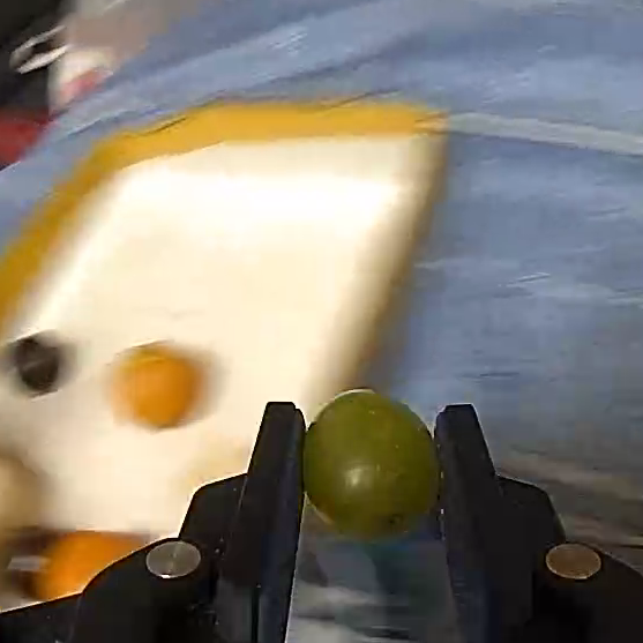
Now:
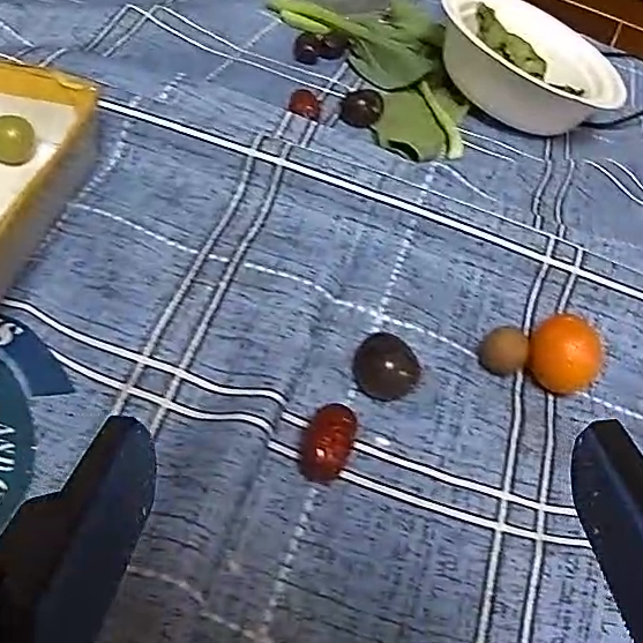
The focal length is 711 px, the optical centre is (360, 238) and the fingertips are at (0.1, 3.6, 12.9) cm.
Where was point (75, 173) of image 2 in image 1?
[421, 222]
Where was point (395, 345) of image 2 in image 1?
out of view
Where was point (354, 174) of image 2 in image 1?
out of view
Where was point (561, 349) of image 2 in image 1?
out of view
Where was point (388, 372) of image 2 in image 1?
out of view
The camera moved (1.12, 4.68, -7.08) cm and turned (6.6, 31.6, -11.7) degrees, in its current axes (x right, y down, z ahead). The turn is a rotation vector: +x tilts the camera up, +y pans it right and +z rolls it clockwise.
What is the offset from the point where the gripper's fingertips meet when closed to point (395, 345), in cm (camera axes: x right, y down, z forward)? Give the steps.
Same point in image 1: out of view, so can't triangulate
Depth by eye ≈ 27.8 cm
Right of the camera = (x - centre x) × depth / focal length = (395 - 360) × 27.8 / 711 = 1.4 cm
Down from the camera = (y - centre y) × depth / focal length = (345 - 238) × 27.8 / 711 = 4.2 cm
Offset = (right, down, depth) - fingertips = (1.4, 4.2, 27.8) - (0.1, 3.6, 12.9) = (1.3, 0.6, 14.9) cm
Between the fingers? no
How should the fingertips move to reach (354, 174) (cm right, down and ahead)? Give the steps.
Same point in image 1: out of view, so can't triangulate
Depth by eye ≈ 37.5 cm
Right of the camera = (x - centre x) × depth / focal length = (354 - 360) × 37.5 / 711 = -0.3 cm
Down from the camera = (y - centre y) × depth / focal length = (174 - 238) × 37.5 / 711 = -3.4 cm
Offset = (right, down, depth) - fingertips = (-0.3, -3.4, 37.5) - (0.1, 3.6, 12.9) = (-0.4, -7.0, 24.6) cm
Between the fingers? no
